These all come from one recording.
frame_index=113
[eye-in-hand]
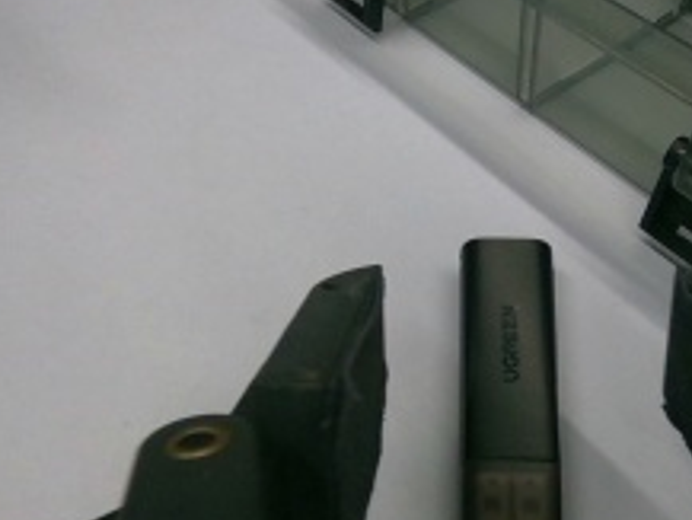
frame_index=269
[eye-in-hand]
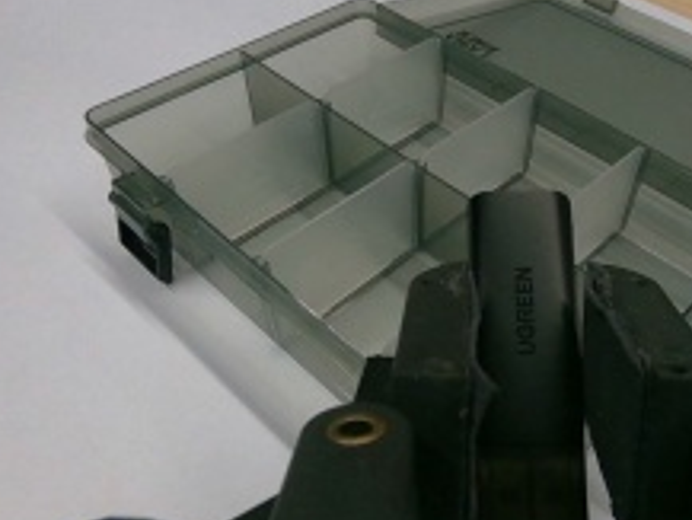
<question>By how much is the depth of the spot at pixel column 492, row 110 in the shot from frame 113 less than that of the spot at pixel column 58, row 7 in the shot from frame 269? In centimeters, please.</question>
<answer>22.0 cm</answer>
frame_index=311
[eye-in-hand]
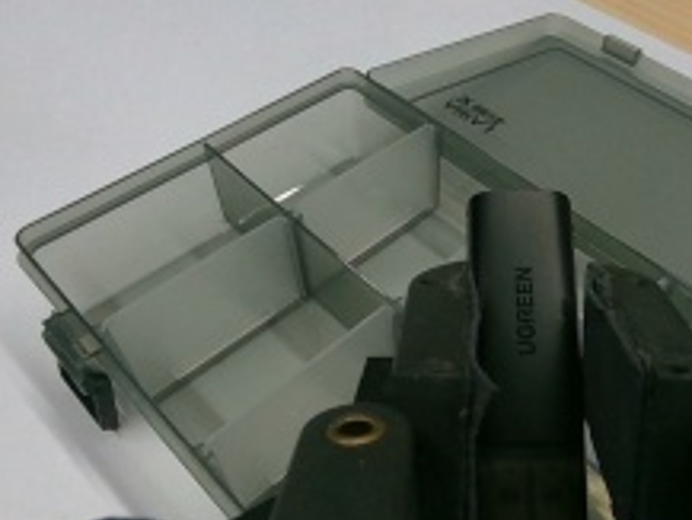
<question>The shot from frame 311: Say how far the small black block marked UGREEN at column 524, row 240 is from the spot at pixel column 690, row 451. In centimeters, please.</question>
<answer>3.5 cm</answer>
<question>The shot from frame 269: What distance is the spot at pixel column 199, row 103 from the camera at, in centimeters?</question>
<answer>27.6 cm</answer>
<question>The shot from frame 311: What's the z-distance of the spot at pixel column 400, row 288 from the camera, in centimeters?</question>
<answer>24.9 cm</answer>
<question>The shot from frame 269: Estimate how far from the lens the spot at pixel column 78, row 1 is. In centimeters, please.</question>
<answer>39.6 cm</answer>
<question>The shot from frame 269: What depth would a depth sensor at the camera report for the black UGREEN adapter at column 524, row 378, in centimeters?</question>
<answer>8.4 cm</answer>
